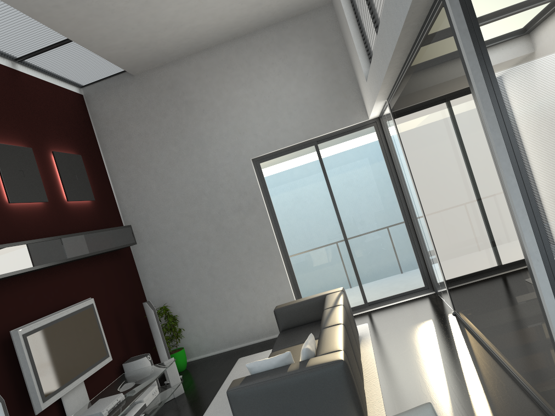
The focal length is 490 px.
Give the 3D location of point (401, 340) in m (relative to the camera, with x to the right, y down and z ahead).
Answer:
(1.40, 1.50, 5.49)

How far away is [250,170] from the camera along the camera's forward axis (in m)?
7.37

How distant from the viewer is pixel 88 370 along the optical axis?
533 cm

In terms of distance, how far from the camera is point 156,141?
7.55m

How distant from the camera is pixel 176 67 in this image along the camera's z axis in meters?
7.47

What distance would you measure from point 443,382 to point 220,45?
18.3ft

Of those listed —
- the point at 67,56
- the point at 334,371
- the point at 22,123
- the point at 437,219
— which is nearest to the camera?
the point at 334,371

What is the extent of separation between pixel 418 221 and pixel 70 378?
4605mm

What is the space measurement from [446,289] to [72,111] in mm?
5790

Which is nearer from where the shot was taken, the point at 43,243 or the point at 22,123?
the point at 43,243

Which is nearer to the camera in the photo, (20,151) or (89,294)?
(20,151)

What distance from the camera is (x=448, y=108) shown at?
10.7ft

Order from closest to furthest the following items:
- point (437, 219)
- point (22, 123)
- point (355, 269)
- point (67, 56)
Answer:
point (437, 219) < point (22, 123) < point (67, 56) < point (355, 269)

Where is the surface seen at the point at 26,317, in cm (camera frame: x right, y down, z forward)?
(-255, 111, 494)

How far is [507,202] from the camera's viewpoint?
2.67 metres

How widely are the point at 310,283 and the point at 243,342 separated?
139 centimetres

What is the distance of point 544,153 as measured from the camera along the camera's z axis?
2.55 m

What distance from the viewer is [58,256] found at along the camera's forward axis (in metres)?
5.28

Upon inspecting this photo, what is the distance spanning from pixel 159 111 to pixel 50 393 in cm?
436

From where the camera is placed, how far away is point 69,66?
6742 millimetres

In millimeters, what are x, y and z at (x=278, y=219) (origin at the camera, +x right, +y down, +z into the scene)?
(13, 176, 7439)

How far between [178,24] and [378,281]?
4575mm
